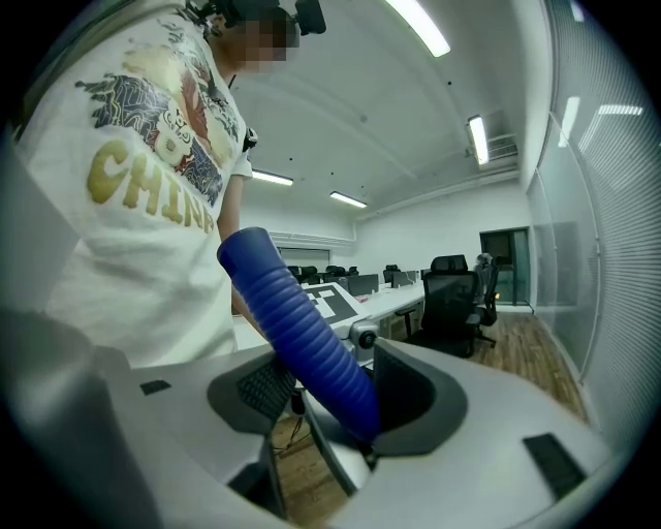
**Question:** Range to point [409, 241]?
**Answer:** 4194 millimetres.

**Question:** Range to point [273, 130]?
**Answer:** 2153 millimetres.

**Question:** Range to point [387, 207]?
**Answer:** 4435 millimetres.

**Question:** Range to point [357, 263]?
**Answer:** 5656 millimetres.

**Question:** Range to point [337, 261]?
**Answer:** 5607 millimetres.

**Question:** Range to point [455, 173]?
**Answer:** 2960 millimetres.

